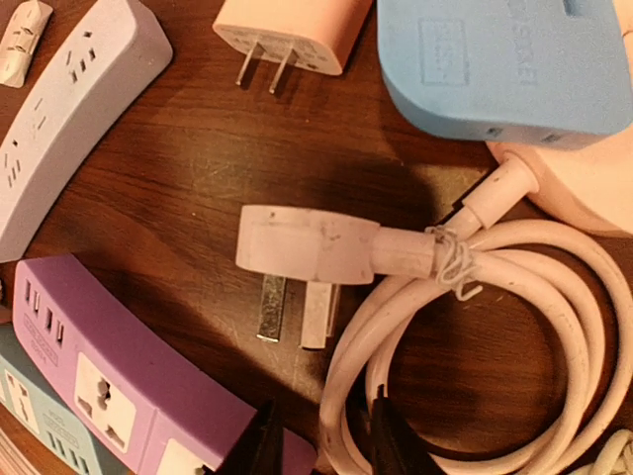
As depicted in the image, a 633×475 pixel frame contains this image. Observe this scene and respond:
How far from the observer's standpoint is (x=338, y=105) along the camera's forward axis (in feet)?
0.338

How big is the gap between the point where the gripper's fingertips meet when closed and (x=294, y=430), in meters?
0.031

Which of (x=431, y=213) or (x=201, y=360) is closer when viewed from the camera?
(x=431, y=213)

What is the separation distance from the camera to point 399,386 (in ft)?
0.336

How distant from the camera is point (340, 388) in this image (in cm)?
9.0

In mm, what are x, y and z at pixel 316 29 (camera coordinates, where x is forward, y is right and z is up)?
(78, -1, 55)

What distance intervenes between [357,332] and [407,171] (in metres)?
0.050

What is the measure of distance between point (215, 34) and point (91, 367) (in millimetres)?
139

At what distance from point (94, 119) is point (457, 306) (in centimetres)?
15.6

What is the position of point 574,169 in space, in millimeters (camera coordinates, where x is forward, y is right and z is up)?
(66, 63, 16)

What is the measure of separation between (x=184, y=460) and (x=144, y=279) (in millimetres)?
74

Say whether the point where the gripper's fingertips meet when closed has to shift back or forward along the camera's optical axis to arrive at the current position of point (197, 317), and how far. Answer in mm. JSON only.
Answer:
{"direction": "forward", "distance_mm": 28}

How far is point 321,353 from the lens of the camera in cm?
10.8

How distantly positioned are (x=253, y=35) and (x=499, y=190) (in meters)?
0.081

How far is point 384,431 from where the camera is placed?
0.074m

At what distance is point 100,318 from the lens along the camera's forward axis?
11.3 cm

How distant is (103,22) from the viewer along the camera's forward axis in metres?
0.096

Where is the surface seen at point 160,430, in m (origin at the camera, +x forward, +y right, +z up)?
(0.093, -0.055, -0.067)

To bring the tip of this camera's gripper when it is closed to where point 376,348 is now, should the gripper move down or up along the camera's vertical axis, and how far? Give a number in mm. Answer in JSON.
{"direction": "up", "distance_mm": 21}

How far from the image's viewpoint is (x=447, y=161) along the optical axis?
0.313 ft

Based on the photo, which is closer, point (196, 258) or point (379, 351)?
point (379, 351)

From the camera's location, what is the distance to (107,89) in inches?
4.12

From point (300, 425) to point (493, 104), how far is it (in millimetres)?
118

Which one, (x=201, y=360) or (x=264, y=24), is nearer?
(x=264, y=24)

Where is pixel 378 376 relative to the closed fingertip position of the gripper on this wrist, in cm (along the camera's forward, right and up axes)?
(0.3, 1.6, 1.1)
